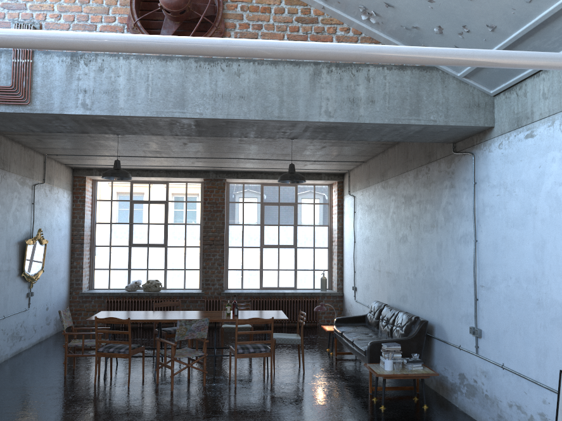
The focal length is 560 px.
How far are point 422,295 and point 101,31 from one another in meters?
5.81

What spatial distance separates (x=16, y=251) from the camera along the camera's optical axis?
10272mm

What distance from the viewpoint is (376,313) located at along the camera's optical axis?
32.0ft

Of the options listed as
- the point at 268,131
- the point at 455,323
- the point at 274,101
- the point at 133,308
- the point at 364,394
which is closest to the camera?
the point at 274,101

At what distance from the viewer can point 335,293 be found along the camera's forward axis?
1436 centimetres

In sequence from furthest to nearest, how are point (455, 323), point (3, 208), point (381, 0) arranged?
point (3, 208) → point (455, 323) → point (381, 0)

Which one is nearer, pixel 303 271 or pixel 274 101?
pixel 274 101

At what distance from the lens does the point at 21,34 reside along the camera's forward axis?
9.04 ft

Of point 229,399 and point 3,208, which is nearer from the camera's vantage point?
point 229,399

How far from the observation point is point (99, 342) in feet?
27.2

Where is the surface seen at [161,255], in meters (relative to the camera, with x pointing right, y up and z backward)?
(-3.14, -1.19, -14.86)

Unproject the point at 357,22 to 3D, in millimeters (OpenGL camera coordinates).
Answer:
(846, 2077, -6176)

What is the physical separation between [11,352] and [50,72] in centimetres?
634

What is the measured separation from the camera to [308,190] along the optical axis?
15330 mm

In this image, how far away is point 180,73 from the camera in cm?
602

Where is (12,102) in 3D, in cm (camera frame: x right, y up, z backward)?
(-279, 113, -584)

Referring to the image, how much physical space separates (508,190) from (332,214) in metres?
9.24

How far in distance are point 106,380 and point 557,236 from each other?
6.59 meters

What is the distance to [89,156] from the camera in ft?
38.9

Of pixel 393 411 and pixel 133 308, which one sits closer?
pixel 393 411

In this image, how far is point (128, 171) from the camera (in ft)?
46.1

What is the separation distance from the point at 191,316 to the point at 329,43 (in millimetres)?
6918

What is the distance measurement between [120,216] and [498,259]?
10.9 meters
